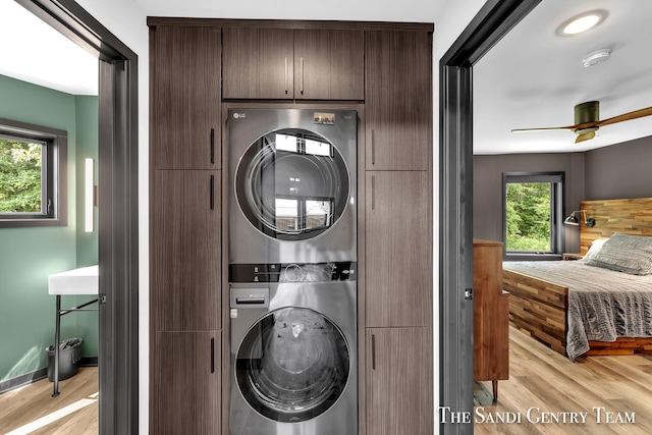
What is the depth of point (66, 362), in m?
2.600
